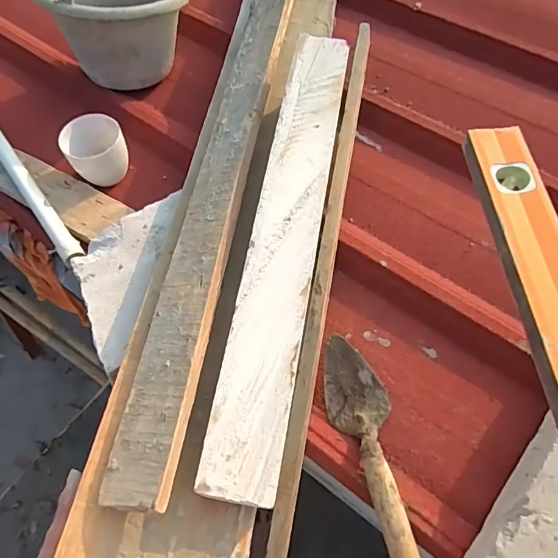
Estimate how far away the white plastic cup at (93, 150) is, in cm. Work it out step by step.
Endpoints: (98, 113), (98, 186)
Actual size: about 11.9 cm
Apparent size = 186 - 113 = 73 px
Focal length: about 460 px
Depth = focal length * actual size / apparent size = 460 * 11.9 / 73 = 75.0 cm
